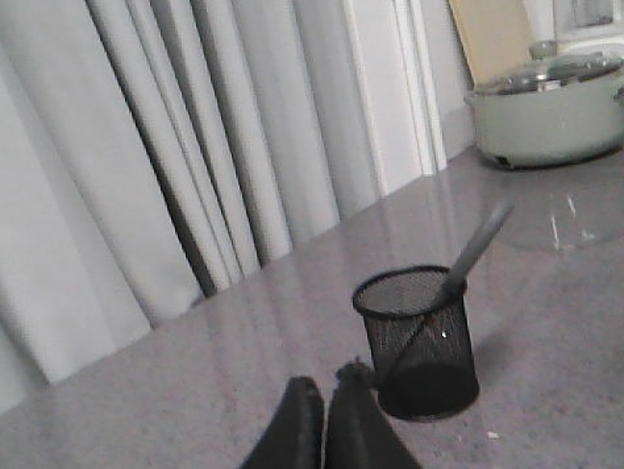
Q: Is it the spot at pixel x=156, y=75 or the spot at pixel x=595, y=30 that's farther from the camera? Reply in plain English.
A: The spot at pixel x=595, y=30 sits farther back.
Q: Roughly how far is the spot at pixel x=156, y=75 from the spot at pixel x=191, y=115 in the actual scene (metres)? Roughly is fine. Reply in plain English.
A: Around 0.08 m, point to point.
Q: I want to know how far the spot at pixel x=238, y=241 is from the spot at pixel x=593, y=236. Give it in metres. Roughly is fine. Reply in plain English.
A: I'd say 0.45 m.
